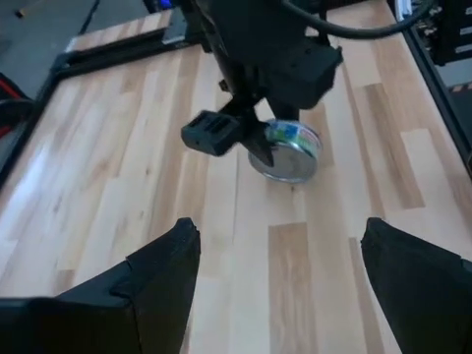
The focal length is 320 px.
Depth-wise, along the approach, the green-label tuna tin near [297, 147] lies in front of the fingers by 24.1 cm.
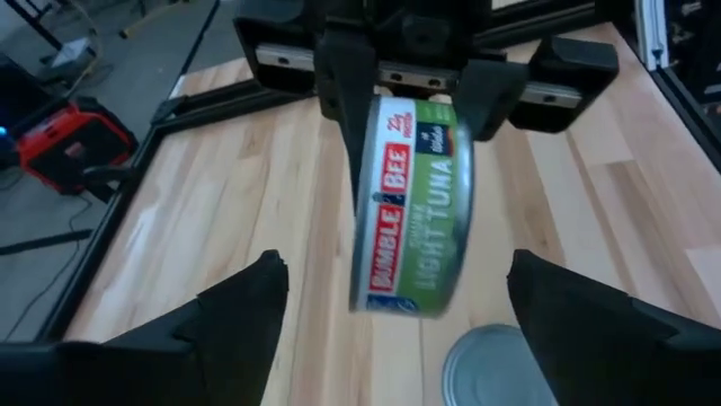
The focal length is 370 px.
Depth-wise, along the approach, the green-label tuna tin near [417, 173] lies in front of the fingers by 1.8 cm.
